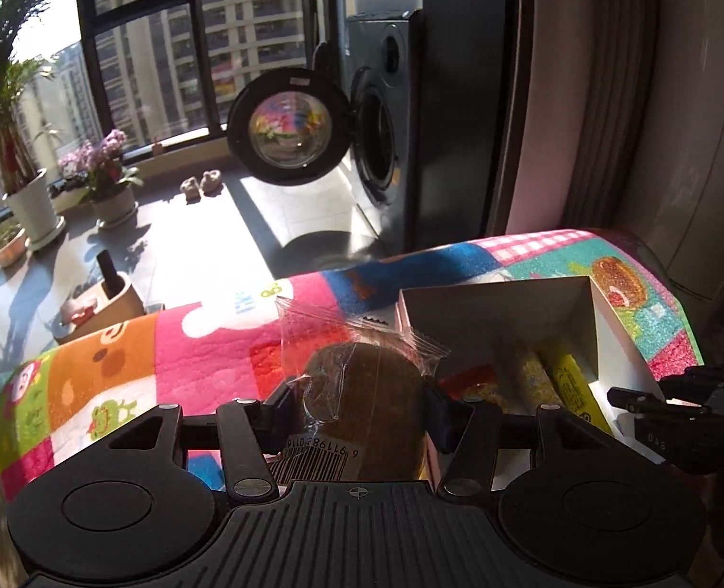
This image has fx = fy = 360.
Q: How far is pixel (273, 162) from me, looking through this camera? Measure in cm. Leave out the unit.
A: 134.8
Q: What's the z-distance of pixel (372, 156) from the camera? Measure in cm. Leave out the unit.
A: 129.3
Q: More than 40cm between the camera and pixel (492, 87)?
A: Yes
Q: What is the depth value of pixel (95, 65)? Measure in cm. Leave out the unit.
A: 134.2
